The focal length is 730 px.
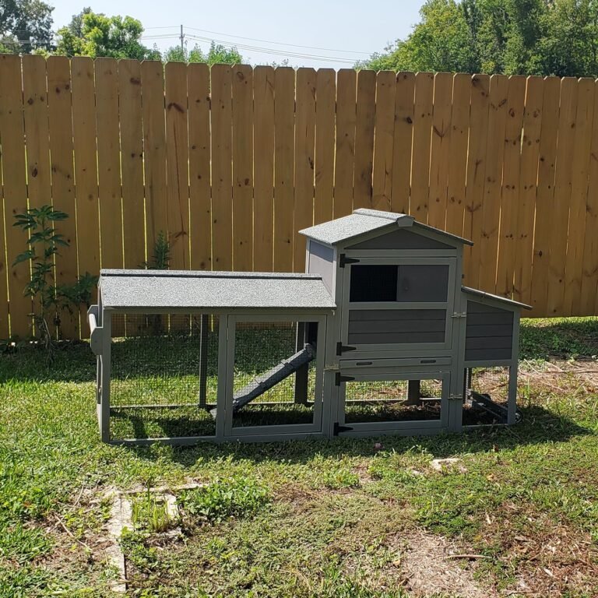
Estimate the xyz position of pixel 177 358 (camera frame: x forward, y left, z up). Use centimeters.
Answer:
(479, 79, -39)

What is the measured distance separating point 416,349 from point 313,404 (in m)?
0.76

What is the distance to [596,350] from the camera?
6.70m

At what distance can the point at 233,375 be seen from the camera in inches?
177

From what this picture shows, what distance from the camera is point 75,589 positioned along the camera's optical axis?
2.71m

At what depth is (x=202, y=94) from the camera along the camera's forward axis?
6410 mm

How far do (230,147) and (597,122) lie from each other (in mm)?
3781

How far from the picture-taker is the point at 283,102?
6.59 m

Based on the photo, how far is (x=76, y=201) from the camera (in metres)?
6.30

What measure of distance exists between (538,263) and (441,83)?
2.07 m

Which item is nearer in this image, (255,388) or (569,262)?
(255,388)

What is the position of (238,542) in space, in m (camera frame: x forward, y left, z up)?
(3.10, 0.25, -1.03)

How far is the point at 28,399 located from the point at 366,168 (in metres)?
3.67

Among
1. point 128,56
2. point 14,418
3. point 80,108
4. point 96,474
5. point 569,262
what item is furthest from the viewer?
point 128,56

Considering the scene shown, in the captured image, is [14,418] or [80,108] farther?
[80,108]

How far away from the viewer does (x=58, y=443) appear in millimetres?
4105

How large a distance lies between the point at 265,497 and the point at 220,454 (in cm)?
69

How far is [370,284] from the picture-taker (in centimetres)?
451

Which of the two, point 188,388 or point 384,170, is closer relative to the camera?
point 188,388

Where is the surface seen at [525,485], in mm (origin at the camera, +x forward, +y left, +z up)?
(3734, -1151, -949)

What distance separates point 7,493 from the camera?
3395 millimetres

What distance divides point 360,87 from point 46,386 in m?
3.82

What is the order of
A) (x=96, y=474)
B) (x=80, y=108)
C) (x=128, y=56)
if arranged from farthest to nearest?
(x=128, y=56) > (x=80, y=108) > (x=96, y=474)
